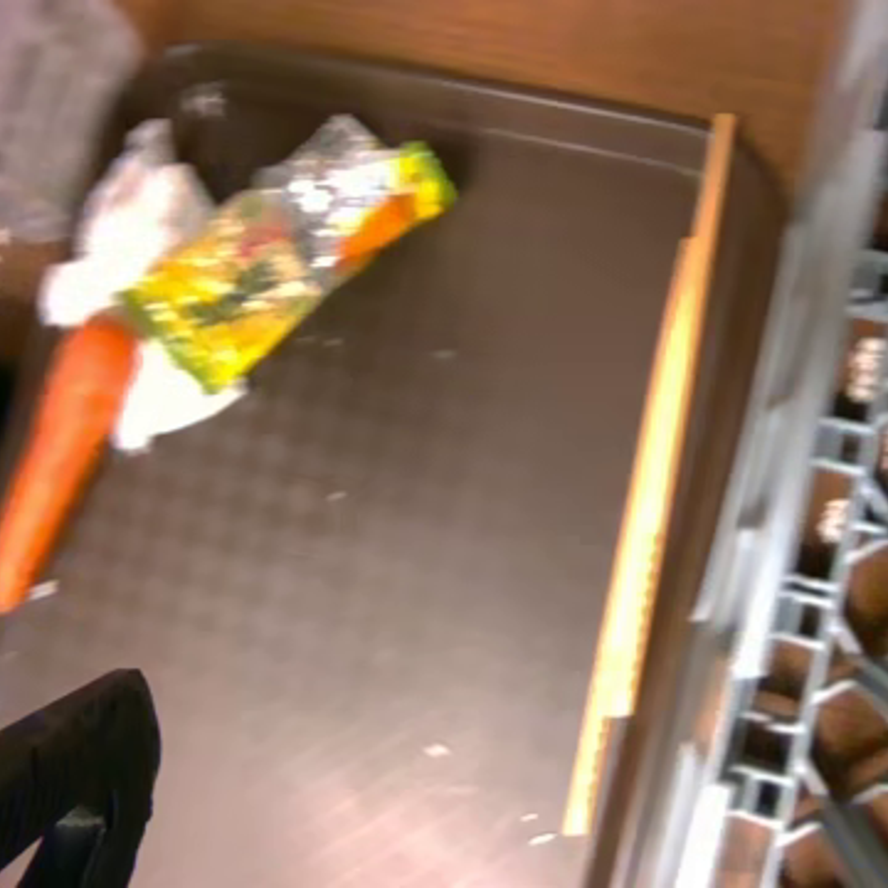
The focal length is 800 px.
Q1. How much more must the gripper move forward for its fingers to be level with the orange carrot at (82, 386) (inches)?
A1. 9.3 in more.

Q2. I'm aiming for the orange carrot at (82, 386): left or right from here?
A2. For the orange carrot at (82, 386), it's left.

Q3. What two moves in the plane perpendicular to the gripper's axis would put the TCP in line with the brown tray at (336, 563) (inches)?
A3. To center the brown tray at (336, 563) on the tool axis, the gripper moves 3.6 in left and 4.6 in down.

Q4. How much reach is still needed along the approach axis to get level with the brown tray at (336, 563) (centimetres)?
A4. Roughly 21.1 cm.

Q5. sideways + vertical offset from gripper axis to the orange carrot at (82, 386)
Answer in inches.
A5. The gripper should go 7.7 in left and 1.8 in down.

